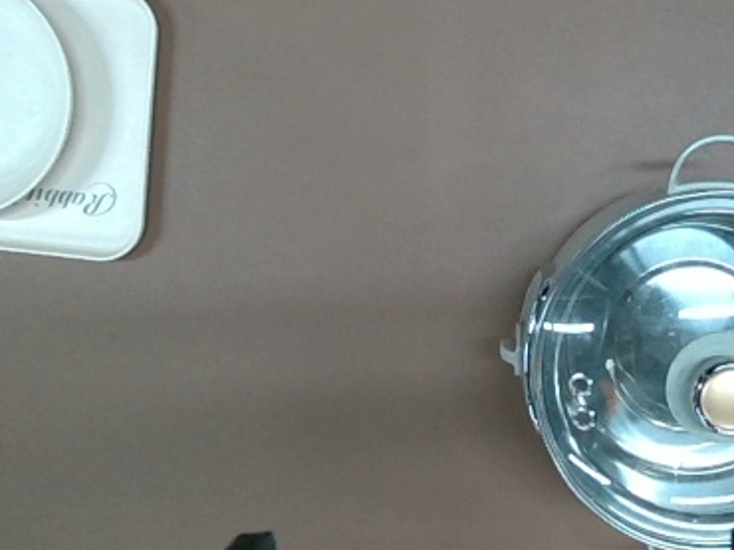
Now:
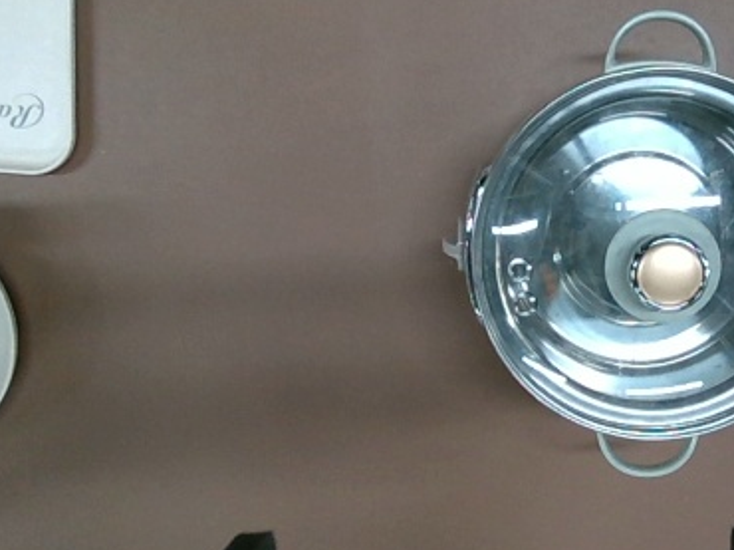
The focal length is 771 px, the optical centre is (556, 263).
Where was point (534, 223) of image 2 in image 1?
[589, 327]
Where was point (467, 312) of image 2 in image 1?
[517, 412]
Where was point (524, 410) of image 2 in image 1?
[567, 506]
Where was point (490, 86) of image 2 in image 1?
[548, 190]
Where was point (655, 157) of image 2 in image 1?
[709, 267]
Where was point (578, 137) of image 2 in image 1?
[633, 246]
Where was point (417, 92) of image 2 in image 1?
[477, 194]
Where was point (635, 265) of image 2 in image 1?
[699, 387]
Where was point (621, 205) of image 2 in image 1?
[675, 313]
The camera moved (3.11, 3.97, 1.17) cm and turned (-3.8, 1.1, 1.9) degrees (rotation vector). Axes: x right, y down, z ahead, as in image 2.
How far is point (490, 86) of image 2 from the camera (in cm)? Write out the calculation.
In image 1: (548, 190)
Lens distortion: small
With the camera's turn undone = (548, 190) rotated by (3.8, -1.1, -1.9) degrees = (530, 139)
Parallax in y = 139 − 86 = 53 px
Pixels from centre = 139 − 263 = -124 px
Depth = (focal length × move down − pixels from centre × move ahead) / parallax = (771 × 3.97 − (-124) × 1.17) / 53 = (3060.87 − (-145.08)) / 53 = 3205.95 / 53 = 60.5 cm
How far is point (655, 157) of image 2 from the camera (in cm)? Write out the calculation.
In image 1: (709, 267)
Lens distortion: small
With the camera's turn undone = (709, 267) rotated by (3.8, -1.1, -1.9) degrees = (693, 211)
Parallax in y = 211 − 157 = 54 px
Pixels from centre = 211 − 263 = -52 px
Depth = (focal length × move down − pixels from centre × move ahead) / parallax = (771 × 3.97 − (-52) × 1.17) / 54 = (3060.87 − (-60.84)) / 54 = 3121.71 / 54 = 57.8 cm
